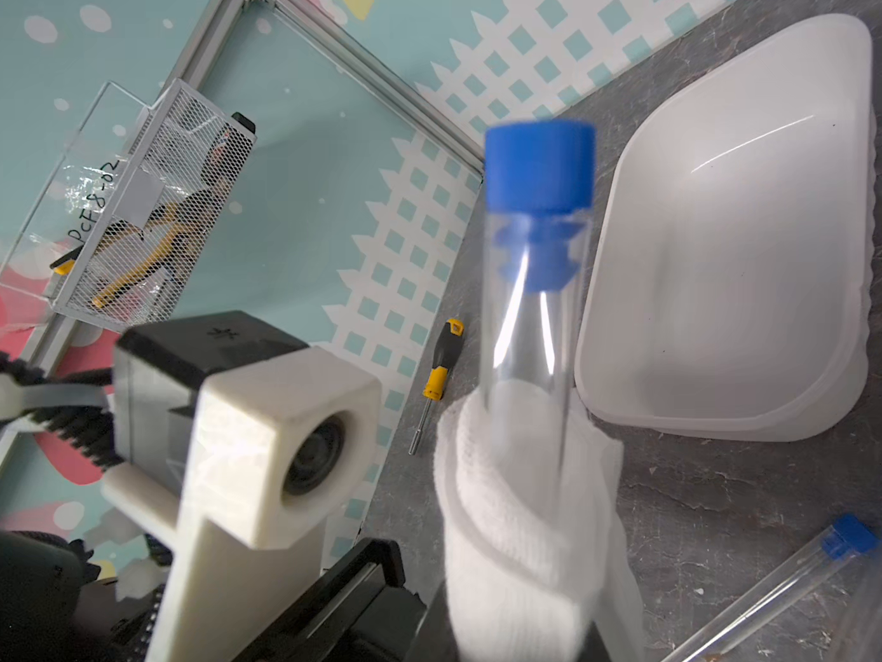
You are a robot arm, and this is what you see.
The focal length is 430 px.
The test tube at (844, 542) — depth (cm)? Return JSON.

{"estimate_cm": 20.2}

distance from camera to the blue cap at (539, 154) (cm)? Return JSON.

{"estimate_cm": 5.6}

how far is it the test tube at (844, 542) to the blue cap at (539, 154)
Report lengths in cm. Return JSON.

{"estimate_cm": 23.9}

